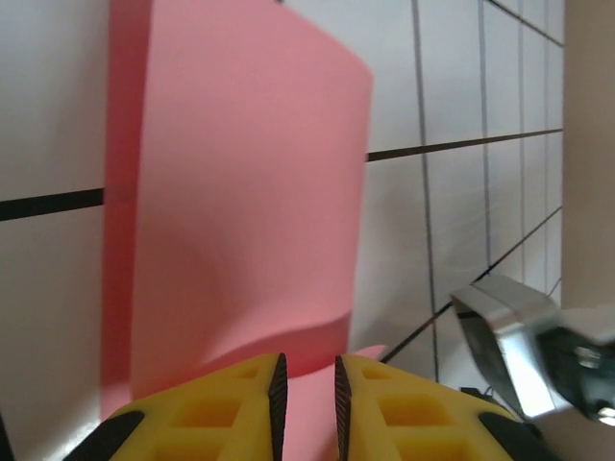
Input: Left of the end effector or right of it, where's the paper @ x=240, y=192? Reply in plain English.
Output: From what I can see, left.
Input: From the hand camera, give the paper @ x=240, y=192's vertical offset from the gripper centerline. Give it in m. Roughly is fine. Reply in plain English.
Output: Should be 0.03 m up.
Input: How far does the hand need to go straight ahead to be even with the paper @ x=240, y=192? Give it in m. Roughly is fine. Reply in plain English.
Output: Still 0.05 m.
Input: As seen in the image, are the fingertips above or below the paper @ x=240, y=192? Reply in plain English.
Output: The fingertips appear below the paper @ x=240, y=192 in the image.
